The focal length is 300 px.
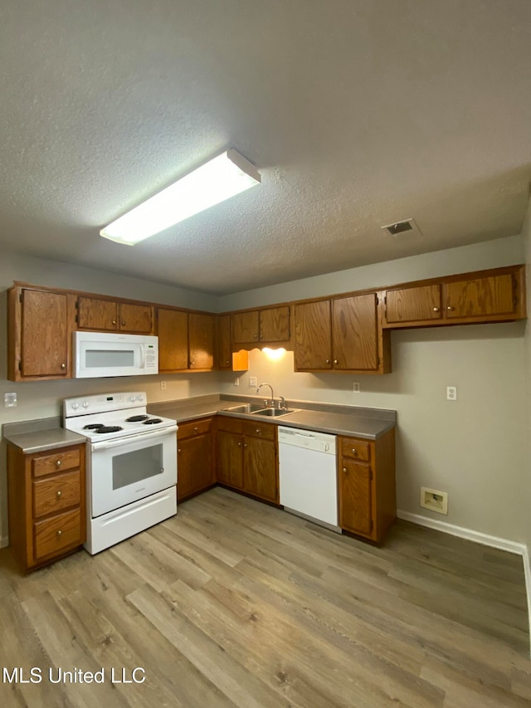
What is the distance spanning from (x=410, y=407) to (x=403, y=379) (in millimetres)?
262

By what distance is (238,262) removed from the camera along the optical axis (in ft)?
9.12

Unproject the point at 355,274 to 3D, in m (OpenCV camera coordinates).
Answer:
(0.92, -0.81, 3.03)

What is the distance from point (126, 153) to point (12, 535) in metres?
2.91

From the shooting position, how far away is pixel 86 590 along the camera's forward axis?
76.9 inches

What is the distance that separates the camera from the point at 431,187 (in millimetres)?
1584

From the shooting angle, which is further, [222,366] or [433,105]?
[222,366]

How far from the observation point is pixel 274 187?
1.57 metres

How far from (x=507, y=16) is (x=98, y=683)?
9.55 ft

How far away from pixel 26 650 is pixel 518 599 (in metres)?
2.86

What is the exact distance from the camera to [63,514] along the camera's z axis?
7.36ft

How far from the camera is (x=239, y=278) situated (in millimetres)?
3332

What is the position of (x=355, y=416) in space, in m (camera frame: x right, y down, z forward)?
(0.91, 0.63, 3.00)

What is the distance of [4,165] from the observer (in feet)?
4.47

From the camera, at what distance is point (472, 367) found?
2424mm

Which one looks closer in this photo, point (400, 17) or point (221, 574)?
point (400, 17)

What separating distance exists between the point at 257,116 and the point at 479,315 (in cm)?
197

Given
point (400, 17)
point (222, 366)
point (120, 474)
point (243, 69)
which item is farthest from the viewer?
point (222, 366)

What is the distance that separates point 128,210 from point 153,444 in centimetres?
194

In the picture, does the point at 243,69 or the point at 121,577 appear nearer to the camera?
the point at 243,69

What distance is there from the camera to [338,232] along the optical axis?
7.09 ft

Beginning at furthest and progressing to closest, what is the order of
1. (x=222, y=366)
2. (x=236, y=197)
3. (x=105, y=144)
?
(x=222, y=366) > (x=236, y=197) > (x=105, y=144)

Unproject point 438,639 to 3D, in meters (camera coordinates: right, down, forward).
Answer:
(0.93, 1.54, 1.60)
